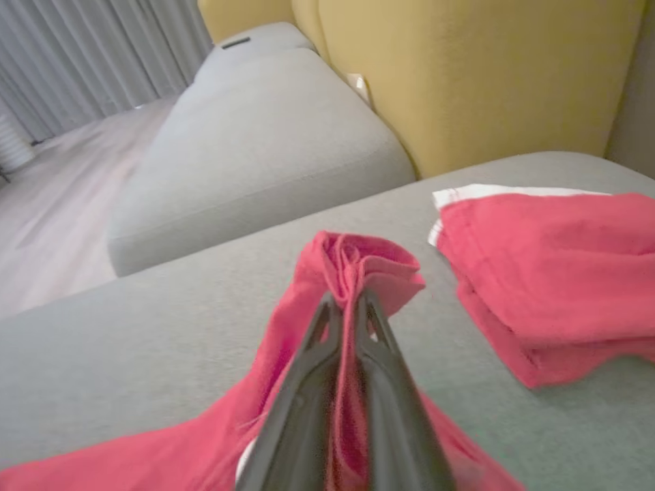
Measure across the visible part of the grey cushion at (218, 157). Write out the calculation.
True size ≈ 50.7 cm
Edge pixels: (125, 188), (368, 108)
Apparent size = √((368 − 125)² + (188 − 108)²) = 256 px
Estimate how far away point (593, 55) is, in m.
0.435
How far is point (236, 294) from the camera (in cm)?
30.2
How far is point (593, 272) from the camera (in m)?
0.192
